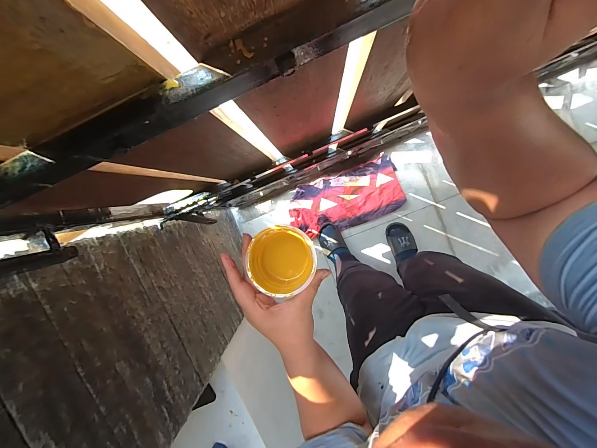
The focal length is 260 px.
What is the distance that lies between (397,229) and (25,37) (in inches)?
51.29

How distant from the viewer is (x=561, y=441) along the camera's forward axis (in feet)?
0.581

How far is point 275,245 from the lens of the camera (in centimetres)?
36.0

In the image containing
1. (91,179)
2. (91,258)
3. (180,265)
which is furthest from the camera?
(180,265)

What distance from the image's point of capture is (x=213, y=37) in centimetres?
18.8

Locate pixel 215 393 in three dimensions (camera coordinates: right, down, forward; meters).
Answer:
(-0.275, 0.561, 0.870)

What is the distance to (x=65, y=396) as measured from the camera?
1.310 ft

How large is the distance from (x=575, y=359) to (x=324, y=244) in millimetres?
1111

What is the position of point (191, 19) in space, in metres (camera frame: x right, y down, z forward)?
(-0.067, -0.128, 0.165)

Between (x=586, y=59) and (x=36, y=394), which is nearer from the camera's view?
(x=36, y=394)

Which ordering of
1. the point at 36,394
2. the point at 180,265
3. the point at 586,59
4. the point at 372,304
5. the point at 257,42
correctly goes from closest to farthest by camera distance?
the point at 257,42 < the point at 36,394 < the point at 372,304 < the point at 180,265 < the point at 586,59

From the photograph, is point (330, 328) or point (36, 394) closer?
point (36, 394)

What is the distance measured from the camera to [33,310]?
0.402 meters

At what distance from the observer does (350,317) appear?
2.319ft

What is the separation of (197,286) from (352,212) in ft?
2.656

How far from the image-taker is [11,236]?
0.404 meters

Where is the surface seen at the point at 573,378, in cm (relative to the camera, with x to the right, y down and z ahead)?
(19.7, 11.1, 18.8)

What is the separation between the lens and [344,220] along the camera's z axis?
1328 mm

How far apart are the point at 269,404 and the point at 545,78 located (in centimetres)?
176.8

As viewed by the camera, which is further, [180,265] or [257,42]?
[180,265]

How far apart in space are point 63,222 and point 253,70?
439 millimetres

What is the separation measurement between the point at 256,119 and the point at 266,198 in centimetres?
100.5

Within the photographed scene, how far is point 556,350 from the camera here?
0.210 meters
